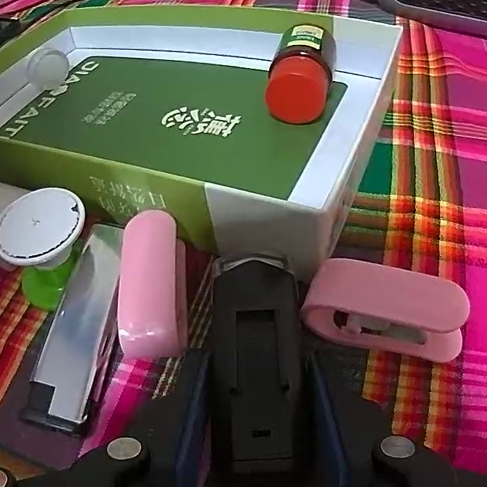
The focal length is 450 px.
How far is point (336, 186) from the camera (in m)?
0.131
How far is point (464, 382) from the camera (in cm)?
12.2
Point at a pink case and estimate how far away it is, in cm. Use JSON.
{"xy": [151, 294], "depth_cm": 12.6}
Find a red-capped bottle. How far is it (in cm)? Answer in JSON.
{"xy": [299, 75], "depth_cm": 18.4}
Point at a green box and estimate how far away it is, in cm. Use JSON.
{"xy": [142, 106], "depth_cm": 22.7}
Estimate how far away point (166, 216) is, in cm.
14.4
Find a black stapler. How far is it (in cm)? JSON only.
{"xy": [260, 345], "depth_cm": 11.7}
